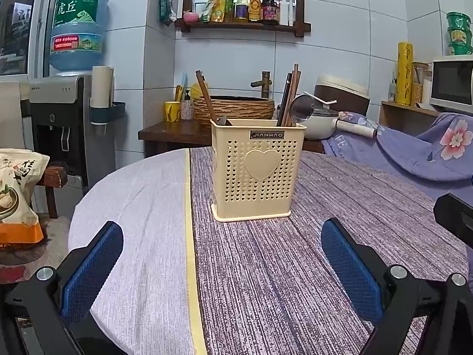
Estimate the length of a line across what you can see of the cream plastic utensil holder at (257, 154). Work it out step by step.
Actual size: about 13.5 cm
Edges: (212, 170), (297, 170)
Apparent size = 297 - 212 = 85 px
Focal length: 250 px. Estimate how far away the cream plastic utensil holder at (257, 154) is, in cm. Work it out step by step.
Distance from the camera = focal length * actual size / apparent size = 250 * 13.5 / 85 = 39.7 cm
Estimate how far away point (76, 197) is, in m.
0.921
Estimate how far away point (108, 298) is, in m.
0.208
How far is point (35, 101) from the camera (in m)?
0.837
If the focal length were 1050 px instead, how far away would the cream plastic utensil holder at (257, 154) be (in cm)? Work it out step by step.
Distance from the camera = focal length * actual size / apparent size = 1050 * 13.5 / 85 = 166.8 cm
